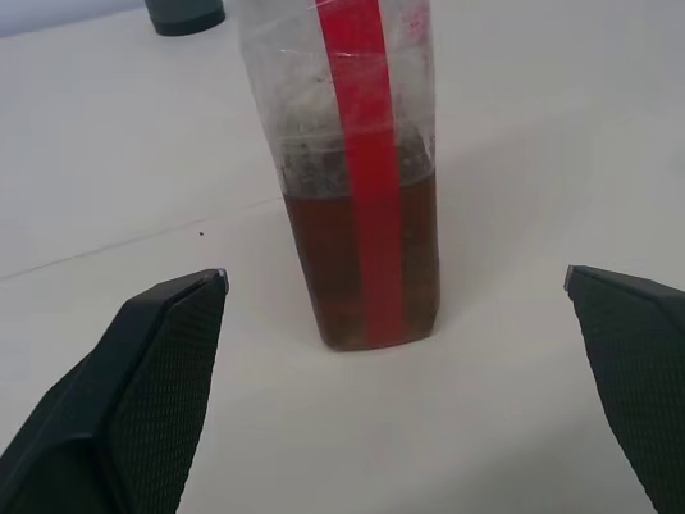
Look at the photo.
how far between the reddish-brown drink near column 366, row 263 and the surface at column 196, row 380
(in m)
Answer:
0.07 m
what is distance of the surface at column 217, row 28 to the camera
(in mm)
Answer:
436 mm
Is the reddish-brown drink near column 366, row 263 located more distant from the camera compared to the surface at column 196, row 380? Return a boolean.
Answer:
true
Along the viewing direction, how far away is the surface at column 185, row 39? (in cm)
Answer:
43 cm
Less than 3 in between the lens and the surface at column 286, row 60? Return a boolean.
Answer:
false
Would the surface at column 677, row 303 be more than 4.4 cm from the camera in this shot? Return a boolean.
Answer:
true
